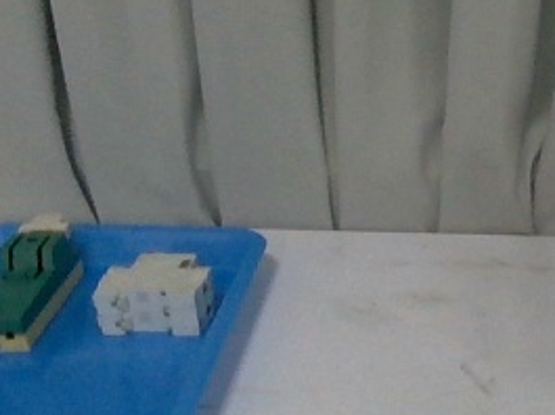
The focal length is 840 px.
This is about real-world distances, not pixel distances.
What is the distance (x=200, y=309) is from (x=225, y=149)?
0.172 meters

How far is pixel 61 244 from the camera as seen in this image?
694 millimetres

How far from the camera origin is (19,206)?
806 mm

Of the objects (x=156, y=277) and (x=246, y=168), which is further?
(x=246, y=168)

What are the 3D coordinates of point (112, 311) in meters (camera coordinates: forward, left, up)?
(0.634, 0.118, -0.077)

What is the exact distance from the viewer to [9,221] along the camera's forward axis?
0.816 m

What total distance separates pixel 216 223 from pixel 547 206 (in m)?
0.303

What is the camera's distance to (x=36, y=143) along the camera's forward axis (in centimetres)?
77.2

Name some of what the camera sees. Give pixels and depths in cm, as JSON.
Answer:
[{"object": "green-topped switch", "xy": [21, 292], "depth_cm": 65.0}, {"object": "white breaker", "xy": [153, 296], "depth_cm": 62.3}]

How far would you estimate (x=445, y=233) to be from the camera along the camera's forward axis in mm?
762

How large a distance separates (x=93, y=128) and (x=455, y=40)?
314 mm

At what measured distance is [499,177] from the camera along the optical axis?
27.91 inches

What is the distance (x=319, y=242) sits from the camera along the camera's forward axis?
768 millimetres

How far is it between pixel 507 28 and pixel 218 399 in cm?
35.2

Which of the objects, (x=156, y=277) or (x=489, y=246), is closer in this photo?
(x=156, y=277)

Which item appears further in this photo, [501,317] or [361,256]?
[361,256]

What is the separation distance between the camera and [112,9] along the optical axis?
0.705 m

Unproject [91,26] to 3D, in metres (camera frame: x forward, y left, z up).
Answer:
(0.713, 0.142, 0.140)
